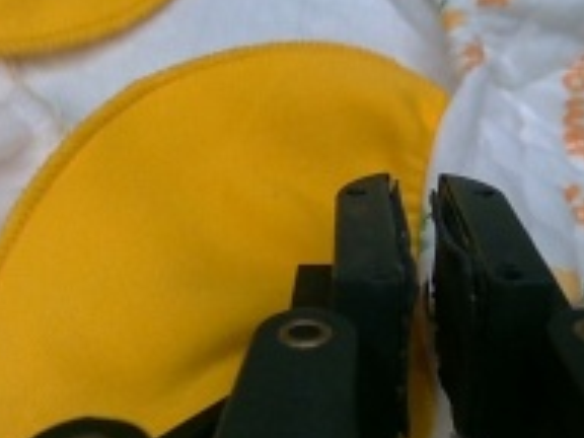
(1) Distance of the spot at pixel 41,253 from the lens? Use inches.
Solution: Roughly 4.0in.
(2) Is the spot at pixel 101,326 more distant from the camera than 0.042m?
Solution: yes
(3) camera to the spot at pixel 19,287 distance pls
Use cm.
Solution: That's 10.1cm.
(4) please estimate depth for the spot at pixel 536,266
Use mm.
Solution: Approximately 72mm.
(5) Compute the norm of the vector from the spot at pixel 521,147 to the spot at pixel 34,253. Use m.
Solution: That's roughly 0.089m.
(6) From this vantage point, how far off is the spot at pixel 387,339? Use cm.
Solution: It's roughly 7.4cm from the lens.
